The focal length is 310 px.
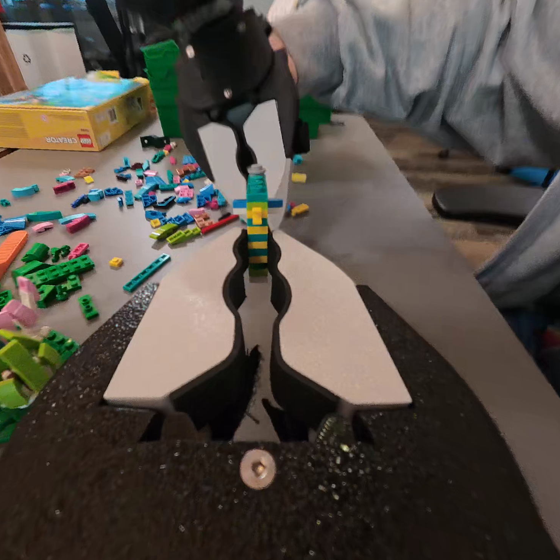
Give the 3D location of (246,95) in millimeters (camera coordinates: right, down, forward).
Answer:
(-25, -131, 204)

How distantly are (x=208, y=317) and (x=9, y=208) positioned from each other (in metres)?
0.37

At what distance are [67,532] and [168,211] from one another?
31.2 cm

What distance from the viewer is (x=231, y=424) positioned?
16.6cm

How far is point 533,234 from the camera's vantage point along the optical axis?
0.814 feet

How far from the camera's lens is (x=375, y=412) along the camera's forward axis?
67 mm

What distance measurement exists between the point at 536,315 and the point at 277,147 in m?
0.32

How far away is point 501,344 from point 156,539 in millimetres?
236

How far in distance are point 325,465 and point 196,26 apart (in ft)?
0.83

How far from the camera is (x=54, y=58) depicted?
3.14m

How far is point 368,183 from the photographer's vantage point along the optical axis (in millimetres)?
395

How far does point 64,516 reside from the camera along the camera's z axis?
0.146 ft

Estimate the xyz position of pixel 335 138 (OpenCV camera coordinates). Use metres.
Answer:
(0.094, -0.249, 0.524)

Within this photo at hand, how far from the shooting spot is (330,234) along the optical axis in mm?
303

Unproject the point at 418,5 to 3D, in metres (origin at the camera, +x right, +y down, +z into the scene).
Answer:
(0.120, -0.242, 0.261)

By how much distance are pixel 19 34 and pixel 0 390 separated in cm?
490.8

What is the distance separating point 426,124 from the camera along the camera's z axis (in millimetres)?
335

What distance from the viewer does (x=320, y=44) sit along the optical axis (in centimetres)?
26.5
